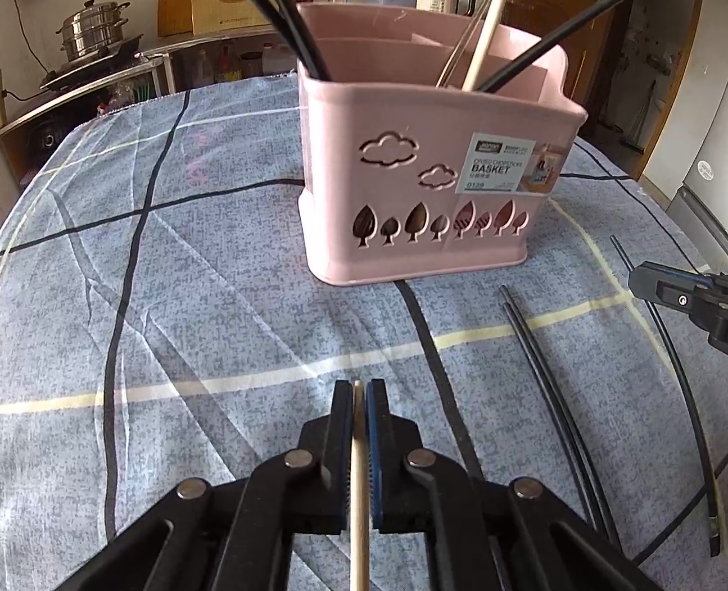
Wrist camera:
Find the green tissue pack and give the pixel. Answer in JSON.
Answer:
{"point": null}
How far back from the lens is the spot at pixel (x=560, y=200)? Report lengths in centimetres. No need to be exact. Answer in JSON.
Answer:
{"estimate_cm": 27}
How far is the spot at pixel (x=565, y=447) from me, looking through this camera? Report lengths in centimetres. No need to be exact. Answer in JSON.
Answer:
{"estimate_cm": 14}
is the blue checked tablecloth seen at (x=138, y=308) further away than 9.4 centimetres from cam
Answer in JSON.
Answer:
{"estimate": true}
Is there a pink plastic chopstick basket in view? Answer in JSON.
Answer:
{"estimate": true}
